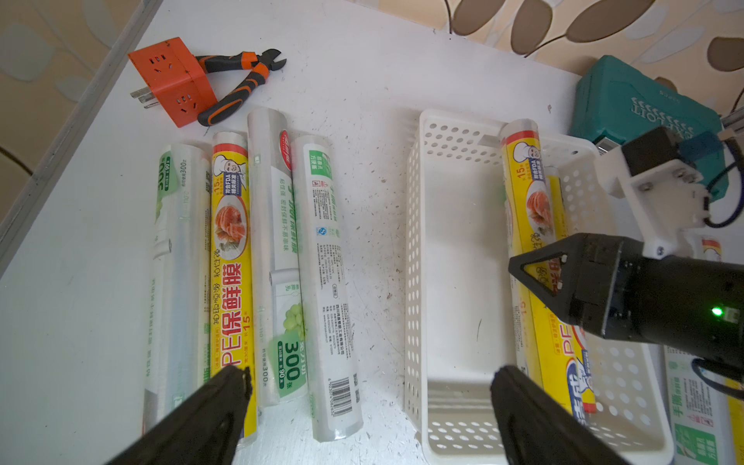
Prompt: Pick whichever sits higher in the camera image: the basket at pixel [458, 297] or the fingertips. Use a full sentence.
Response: The basket at pixel [458, 297] is higher in the camera image.

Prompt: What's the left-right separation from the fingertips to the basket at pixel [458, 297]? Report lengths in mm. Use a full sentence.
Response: Lining my fingers up with the basket at pixel [458, 297] takes a sideways move of 115 mm right.

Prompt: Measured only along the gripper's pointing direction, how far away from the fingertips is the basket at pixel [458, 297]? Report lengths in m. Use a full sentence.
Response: Depth-wise, along the approach, the basket at pixel [458, 297] lies in front of the fingers by 0.204 m.

